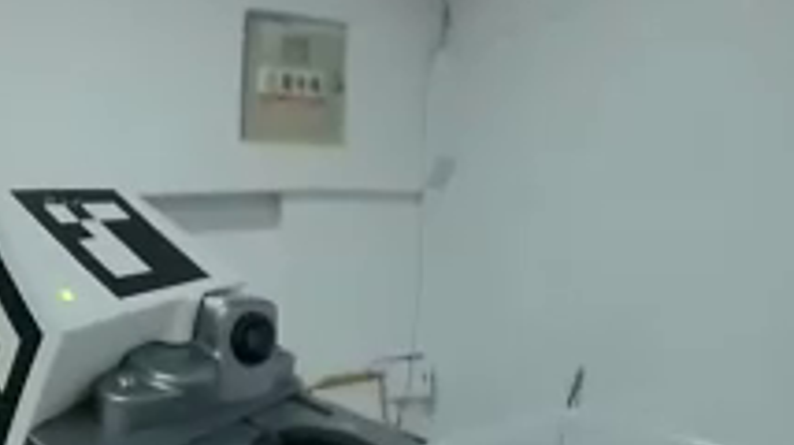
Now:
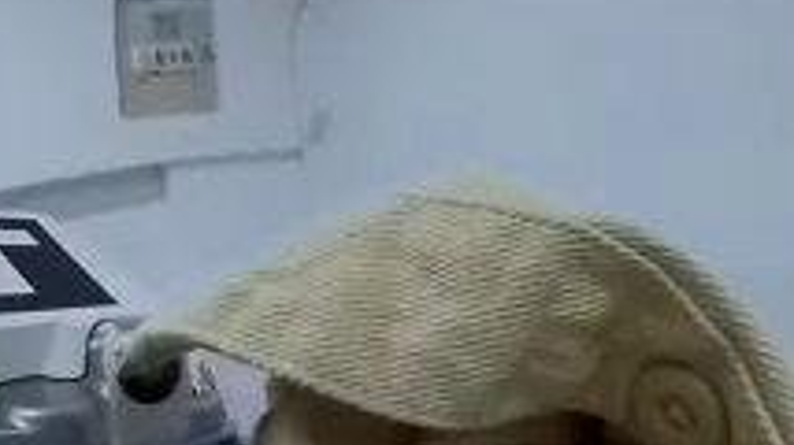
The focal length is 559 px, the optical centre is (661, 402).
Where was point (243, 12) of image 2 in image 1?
[377, 46]
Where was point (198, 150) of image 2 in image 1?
[316, 181]
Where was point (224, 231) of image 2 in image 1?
[334, 266]
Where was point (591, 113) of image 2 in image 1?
[728, 203]
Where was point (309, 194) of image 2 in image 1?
[426, 238]
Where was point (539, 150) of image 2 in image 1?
[667, 235]
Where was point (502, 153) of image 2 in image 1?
[627, 232]
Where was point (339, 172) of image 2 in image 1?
[458, 221]
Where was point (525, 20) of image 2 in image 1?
[666, 91]
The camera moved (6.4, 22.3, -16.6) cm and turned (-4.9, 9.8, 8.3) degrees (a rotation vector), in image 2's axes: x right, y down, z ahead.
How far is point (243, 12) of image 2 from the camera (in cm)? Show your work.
Same point in image 1: (377, 46)
Lens distortion: too large to triangulate
Depth: about 188.4 cm
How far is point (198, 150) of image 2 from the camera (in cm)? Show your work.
Same point in image 1: (316, 181)
Lens distortion: too large to triangulate
Depth: about 189.6 cm
